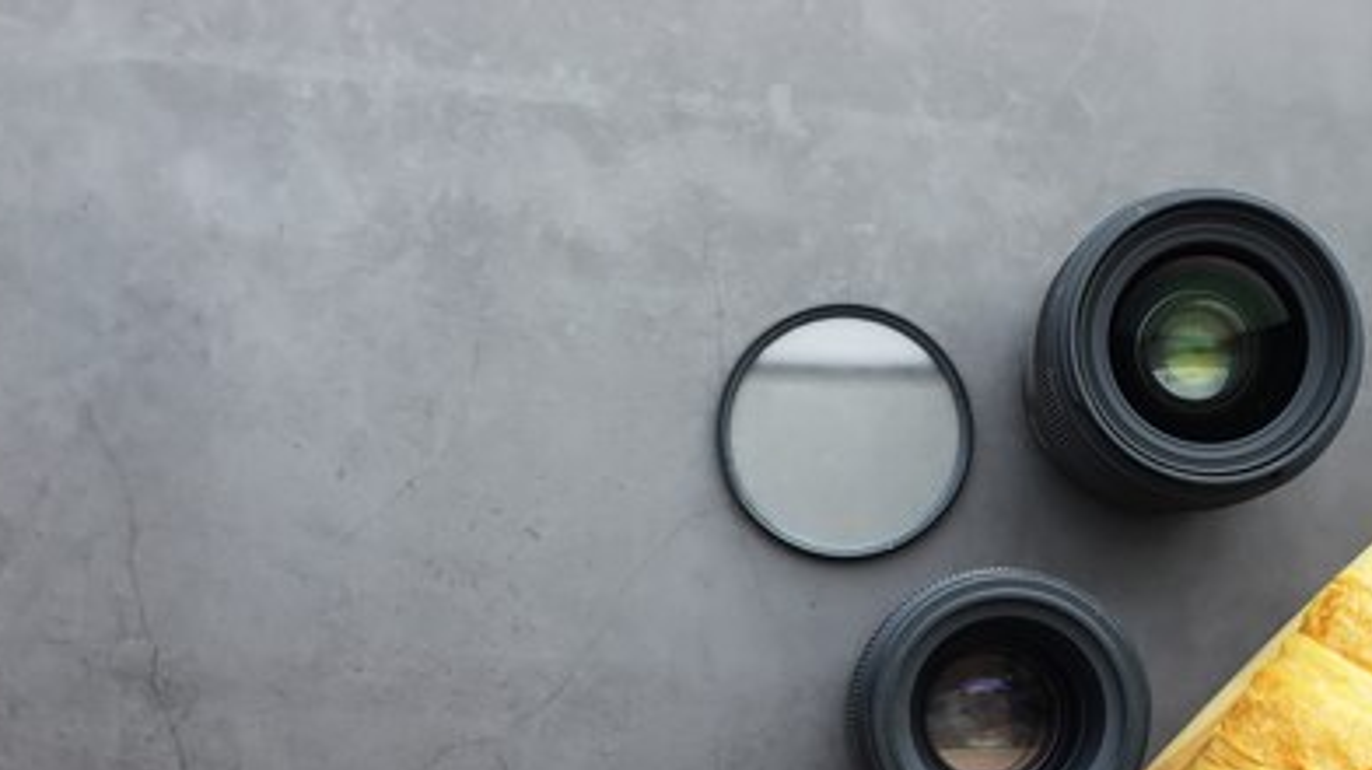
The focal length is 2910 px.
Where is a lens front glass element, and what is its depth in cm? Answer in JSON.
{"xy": [1205, 348], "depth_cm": 73.2}
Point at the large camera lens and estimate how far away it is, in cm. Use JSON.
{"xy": [1195, 351], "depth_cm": 73.3}
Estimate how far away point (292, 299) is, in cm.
76.8
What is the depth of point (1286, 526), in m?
0.763
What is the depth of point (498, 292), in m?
0.765
